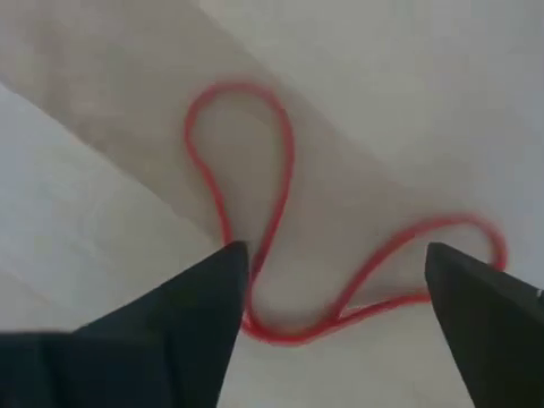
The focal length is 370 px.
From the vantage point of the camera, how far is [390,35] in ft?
0.327

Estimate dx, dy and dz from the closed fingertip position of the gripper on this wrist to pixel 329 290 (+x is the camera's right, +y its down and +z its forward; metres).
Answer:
(-0.002, 0.009, 0.007)

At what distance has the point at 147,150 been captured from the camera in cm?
10.7

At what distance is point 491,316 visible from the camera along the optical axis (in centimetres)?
7.3

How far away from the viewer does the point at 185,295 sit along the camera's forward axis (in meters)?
0.071

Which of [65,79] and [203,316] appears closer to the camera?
[203,316]

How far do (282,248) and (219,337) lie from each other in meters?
0.039

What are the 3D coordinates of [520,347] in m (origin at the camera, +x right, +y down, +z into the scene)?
(0.047, 0.027, 0.065)

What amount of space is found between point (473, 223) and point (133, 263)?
0.105m

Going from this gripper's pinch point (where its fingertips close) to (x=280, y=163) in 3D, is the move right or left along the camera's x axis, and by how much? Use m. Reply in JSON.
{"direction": "left", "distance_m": 0.018}

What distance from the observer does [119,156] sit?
0.351ft

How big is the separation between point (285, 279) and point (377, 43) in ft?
0.243

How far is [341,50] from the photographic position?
10.1 cm

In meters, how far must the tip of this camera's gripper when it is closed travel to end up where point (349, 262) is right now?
0.007

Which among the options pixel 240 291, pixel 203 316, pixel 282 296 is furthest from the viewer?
pixel 282 296

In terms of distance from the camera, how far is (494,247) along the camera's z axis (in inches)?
4.41

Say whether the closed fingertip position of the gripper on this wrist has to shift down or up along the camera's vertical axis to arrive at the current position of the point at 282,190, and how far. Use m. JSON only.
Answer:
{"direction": "up", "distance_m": 0.023}

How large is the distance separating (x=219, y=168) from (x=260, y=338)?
0.181ft

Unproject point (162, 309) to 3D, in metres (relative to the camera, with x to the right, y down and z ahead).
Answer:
(-0.019, 0.018, 0.066)

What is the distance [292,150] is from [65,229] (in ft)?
0.228

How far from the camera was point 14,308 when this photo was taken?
116 millimetres

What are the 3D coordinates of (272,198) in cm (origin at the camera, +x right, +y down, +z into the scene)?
(0.0, -0.1, 10.9)

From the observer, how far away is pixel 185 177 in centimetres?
10.8

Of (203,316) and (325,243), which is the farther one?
(325,243)

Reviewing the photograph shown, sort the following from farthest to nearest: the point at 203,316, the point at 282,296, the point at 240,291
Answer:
the point at 282,296, the point at 240,291, the point at 203,316

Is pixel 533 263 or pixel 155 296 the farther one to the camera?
pixel 533 263
